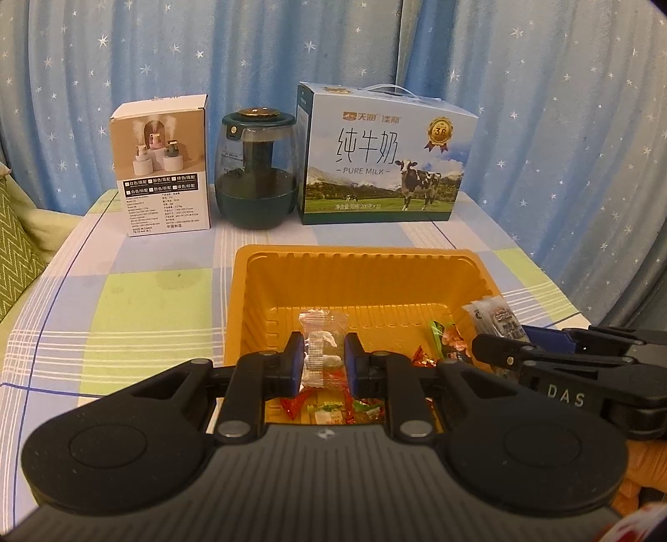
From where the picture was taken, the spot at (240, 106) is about 62.5 cm away.
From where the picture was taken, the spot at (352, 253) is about 31.5 cm away.
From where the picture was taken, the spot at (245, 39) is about 52.0 cm away.
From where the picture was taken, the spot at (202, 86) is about 59.0 cm away.
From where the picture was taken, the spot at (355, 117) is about 38.9 cm away.
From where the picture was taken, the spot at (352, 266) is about 32.2 cm away.
